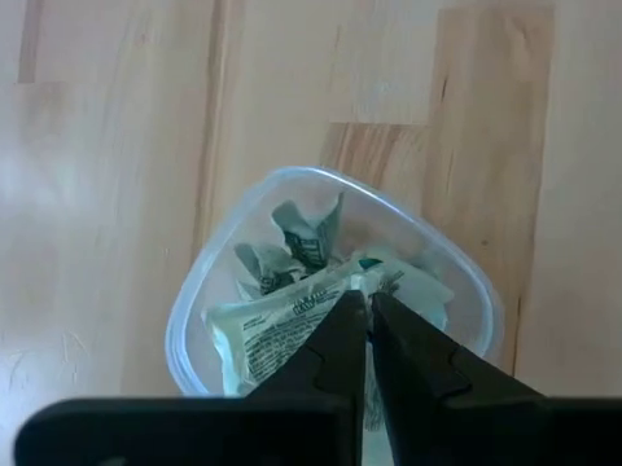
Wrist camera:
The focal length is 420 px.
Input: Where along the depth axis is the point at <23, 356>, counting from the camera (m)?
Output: ~0.219 m
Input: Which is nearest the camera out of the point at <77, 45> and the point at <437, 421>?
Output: The point at <437, 421>
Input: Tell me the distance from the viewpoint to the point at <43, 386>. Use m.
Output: ~0.214 m
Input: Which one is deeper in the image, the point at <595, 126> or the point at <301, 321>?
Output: The point at <595, 126>
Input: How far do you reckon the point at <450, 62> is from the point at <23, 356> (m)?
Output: ~0.247 m
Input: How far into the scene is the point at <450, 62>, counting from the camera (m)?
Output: ~0.164 m
